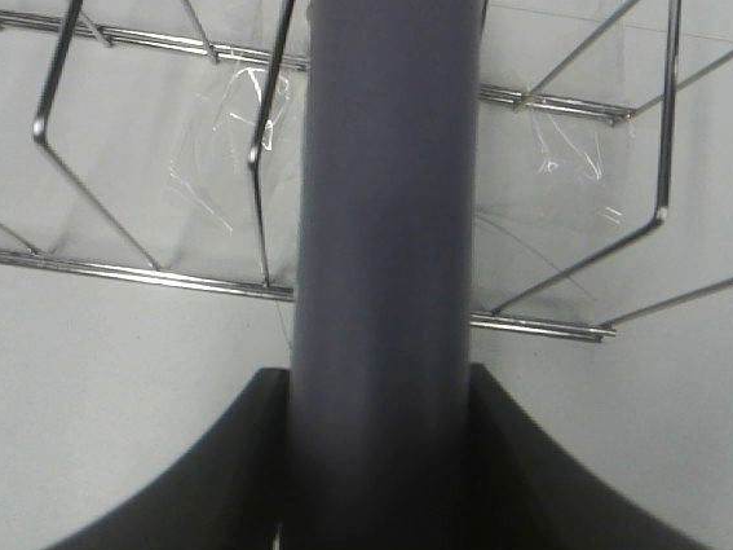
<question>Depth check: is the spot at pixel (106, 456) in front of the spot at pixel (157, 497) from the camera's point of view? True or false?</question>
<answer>False.</answer>
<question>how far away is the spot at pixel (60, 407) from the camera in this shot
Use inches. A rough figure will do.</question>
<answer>Approx. 8 in.</answer>
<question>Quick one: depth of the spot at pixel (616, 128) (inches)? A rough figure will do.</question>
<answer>Approx. 9 in.</answer>
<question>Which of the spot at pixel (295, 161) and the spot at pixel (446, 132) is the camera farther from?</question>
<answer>The spot at pixel (295, 161).</answer>
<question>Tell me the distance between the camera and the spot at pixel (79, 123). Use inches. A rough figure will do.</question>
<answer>Approx. 9 in.</answer>
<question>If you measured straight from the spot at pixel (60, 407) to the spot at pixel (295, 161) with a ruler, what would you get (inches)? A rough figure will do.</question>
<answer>Approx. 4 in.</answer>
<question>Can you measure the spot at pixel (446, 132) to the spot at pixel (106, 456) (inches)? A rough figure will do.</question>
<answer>Approx. 6 in.</answer>
